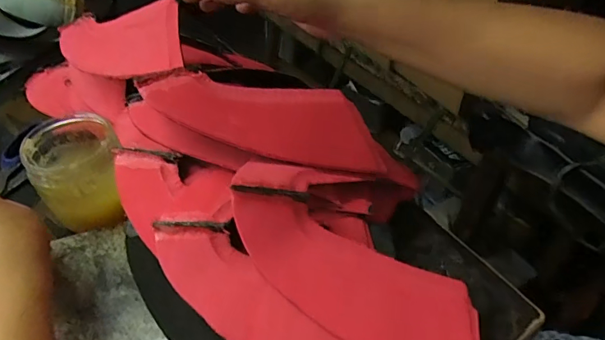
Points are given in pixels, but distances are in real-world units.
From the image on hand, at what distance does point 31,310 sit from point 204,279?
0.314 ft

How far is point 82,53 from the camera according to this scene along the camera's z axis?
1.288 ft

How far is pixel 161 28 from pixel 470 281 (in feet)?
1.014

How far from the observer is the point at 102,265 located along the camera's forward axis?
34.0 centimetres

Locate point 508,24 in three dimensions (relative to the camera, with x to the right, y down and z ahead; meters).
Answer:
(0.158, -0.112, 0.334)

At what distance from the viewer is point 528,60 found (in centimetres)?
33.2

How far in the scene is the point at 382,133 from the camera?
1176mm

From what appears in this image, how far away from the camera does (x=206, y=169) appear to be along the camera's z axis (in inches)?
12.60

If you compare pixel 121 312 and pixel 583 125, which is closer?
pixel 121 312

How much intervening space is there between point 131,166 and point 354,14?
8.04 inches

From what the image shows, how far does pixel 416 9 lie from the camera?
0.338 meters

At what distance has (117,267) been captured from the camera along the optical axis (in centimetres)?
33.7

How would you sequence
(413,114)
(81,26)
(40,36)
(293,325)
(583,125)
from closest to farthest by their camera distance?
(293,325) < (583,125) < (81,26) < (40,36) < (413,114)

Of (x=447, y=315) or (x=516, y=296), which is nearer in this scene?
(x=447, y=315)

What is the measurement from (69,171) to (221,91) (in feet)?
0.436

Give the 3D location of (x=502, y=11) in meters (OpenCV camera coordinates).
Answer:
(0.155, -0.122, 0.336)

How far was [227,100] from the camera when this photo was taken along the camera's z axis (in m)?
0.313

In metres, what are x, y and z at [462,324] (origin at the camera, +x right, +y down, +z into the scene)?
(0.108, 0.104, 0.293)

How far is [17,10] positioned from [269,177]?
19.97 inches

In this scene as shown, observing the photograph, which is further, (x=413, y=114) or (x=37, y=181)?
(x=413, y=114)

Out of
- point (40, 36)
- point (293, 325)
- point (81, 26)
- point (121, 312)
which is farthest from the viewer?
point (40, 36)

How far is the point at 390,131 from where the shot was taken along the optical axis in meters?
1.162

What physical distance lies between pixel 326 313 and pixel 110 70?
0.851 feet
